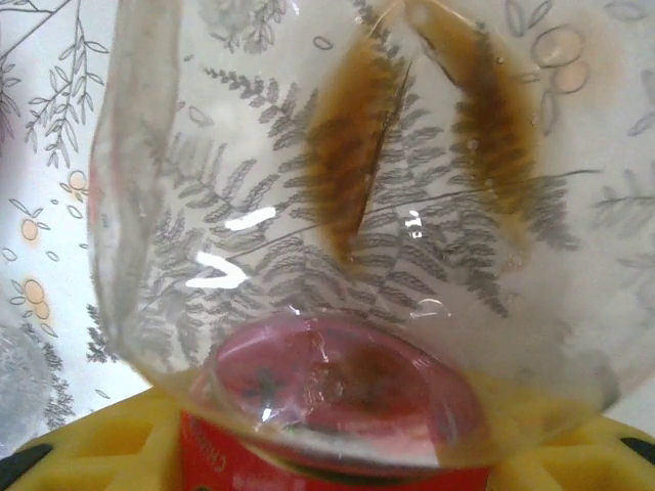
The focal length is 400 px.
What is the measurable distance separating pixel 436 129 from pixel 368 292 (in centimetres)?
4.1

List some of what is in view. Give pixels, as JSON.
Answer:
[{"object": "clear crinkled bottle", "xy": [337, 204]}]

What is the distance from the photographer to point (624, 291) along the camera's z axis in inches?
3.06

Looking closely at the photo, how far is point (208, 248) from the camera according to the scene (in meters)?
0.115

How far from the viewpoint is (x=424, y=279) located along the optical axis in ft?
0.304

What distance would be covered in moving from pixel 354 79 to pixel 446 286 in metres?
0.052

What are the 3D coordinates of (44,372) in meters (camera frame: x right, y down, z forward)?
(-0.113, 0.051, 0.156)

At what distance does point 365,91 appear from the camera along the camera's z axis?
0.296ft

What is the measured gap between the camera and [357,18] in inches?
3.47

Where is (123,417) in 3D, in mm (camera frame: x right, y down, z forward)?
(-37, 31, 70)

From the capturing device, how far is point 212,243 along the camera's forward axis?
114 millimetres

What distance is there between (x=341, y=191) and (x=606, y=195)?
0.055 m

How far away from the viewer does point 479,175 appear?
0.277 ft

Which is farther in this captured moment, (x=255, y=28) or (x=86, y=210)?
(x=86, y=210)

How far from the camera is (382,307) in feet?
0.320

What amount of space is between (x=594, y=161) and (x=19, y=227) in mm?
181

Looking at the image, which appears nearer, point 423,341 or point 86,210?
point 423,341
